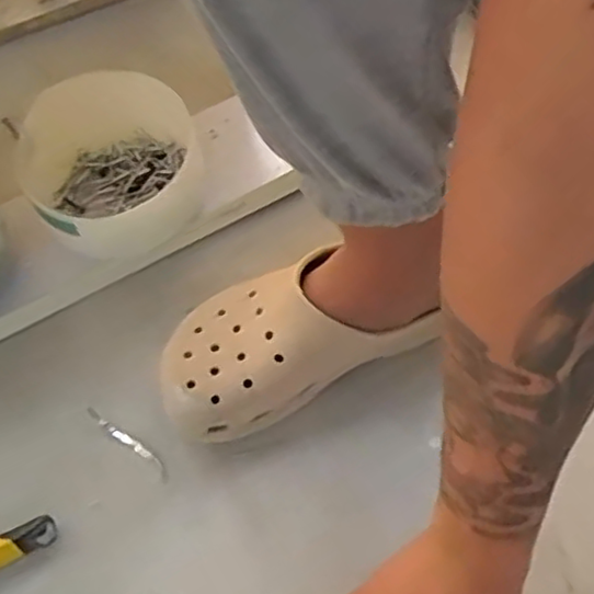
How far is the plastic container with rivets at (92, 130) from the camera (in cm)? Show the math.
Opposite edges: (17, 165), (205, 166)
Real span ≈ 16.6 cm
Span in the image = sqrt((205 - 17)^2 + (166 - 165)^2) = 188 px
Focal length ≈ 740 px
Depth = focal length * real span / span in the image = 740 * 16.6 / 188 = 65.3 cm
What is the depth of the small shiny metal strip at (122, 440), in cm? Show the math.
Opposite edges: (87, 408), (167, 473)
Real span ≈ 7.8 cm
Span in the image = sqrt((167 - 87)^2 + (473 - 408)^2) = 103 px
Depth = focal length * real span / span in the image = 740 * 7.8 / 103 = 56.0 cm
